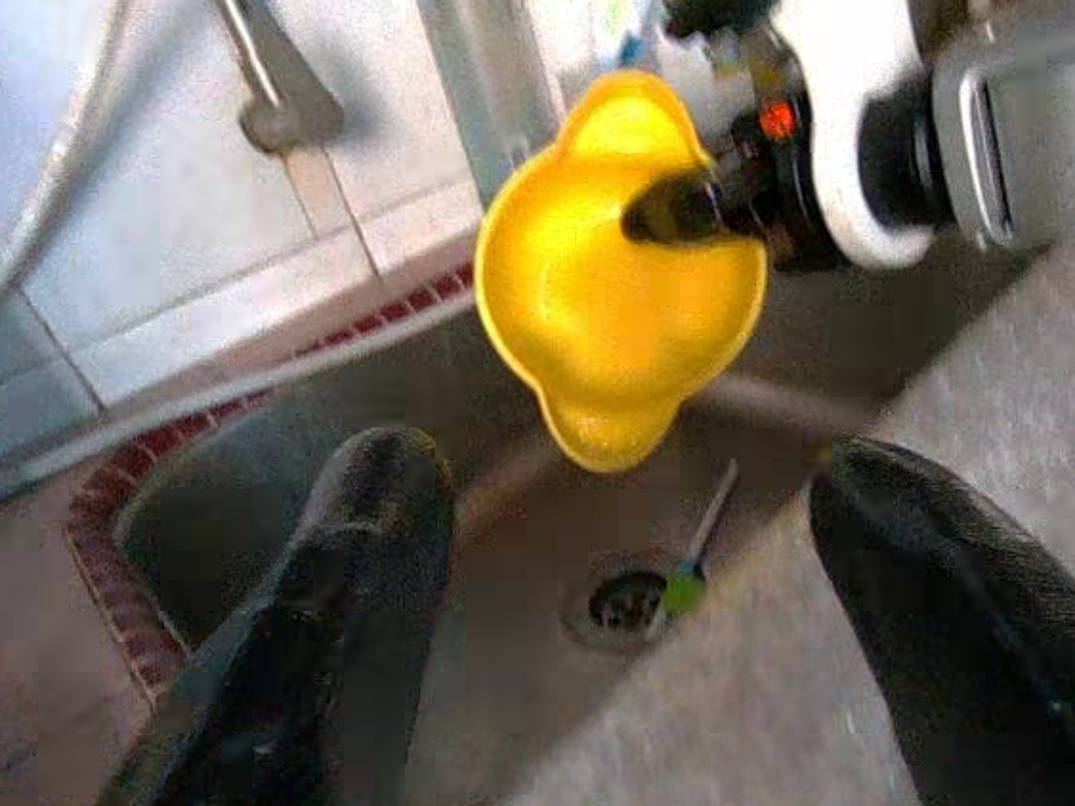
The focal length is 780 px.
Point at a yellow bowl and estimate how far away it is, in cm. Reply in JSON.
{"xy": [615, 325], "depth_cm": 32.4}
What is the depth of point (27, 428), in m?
0.41
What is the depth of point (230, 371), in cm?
44.3
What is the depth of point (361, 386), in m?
0.45
